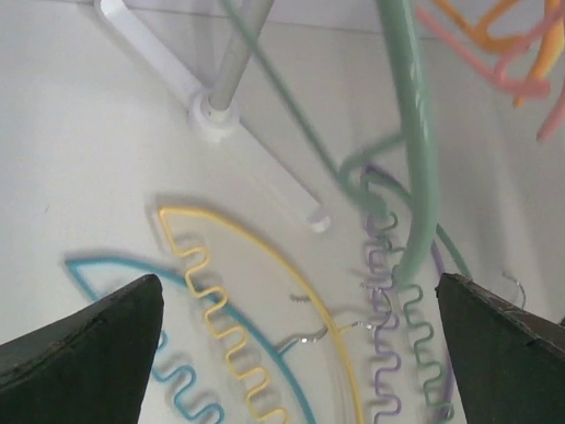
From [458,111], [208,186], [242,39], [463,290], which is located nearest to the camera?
[463,290]

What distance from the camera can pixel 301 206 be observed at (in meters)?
0.559

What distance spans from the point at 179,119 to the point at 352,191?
22.9cm

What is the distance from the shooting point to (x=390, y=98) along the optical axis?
669mm

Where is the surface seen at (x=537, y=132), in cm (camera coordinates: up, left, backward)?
(12.9, -41.2, -74.1)

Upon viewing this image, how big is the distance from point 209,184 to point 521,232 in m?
0.454

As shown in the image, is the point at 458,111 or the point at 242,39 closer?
the point at 242,39

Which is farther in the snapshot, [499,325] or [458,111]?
[458,111]

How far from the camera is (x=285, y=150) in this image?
0.592 meters

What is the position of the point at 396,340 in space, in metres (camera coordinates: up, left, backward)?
(-0.155, -0.139, -0.559)

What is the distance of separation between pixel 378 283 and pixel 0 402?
0.533 metres

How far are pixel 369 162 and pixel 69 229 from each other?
369mm

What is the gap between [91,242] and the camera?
49.3 centimetres

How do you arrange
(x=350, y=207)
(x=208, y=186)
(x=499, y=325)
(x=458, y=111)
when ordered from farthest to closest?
(x=458, y=111)
(x=350, y=207)
(x=208, y=186)
(x=499, y=325)

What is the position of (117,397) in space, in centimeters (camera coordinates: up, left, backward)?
(-4.5, 4.0, -11.3)

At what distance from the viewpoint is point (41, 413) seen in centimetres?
8.1

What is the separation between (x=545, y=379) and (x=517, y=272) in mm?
635

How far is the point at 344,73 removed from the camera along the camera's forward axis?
656mm

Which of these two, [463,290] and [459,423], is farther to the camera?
[459,423]

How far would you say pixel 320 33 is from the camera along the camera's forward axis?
0.665 meters

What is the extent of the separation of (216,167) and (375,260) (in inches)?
8.85

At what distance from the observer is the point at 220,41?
612 millimetres

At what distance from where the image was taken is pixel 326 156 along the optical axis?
60.7 centimetres
